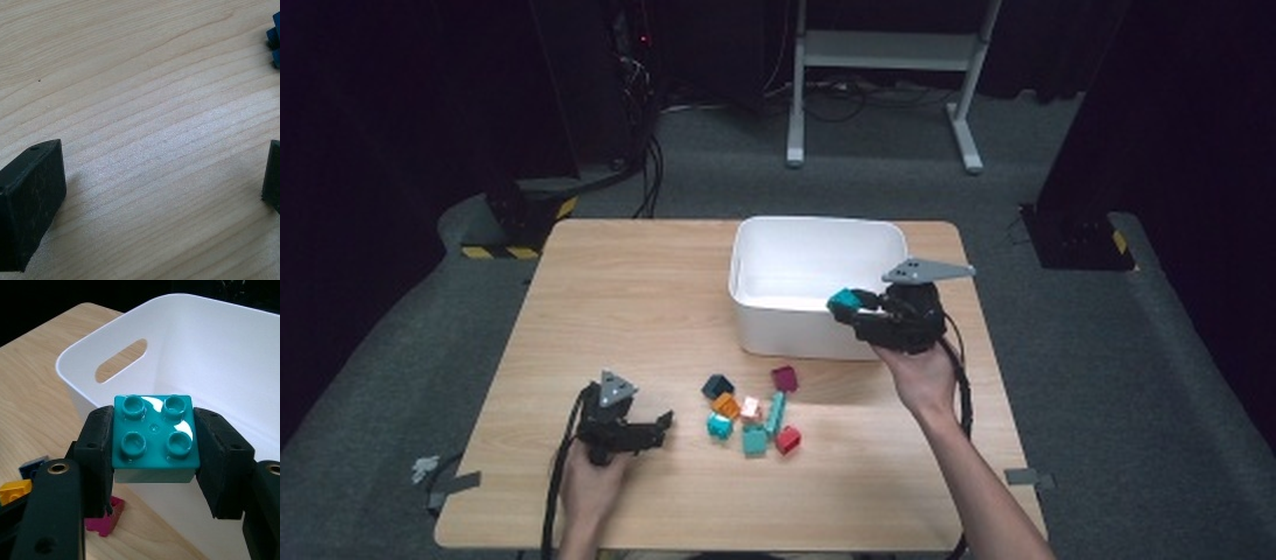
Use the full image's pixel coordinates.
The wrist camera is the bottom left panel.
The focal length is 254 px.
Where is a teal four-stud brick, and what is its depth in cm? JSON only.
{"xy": [153, 438], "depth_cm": 10.1}
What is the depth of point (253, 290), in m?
1.65
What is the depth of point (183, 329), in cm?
30.9
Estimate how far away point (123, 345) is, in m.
0.29
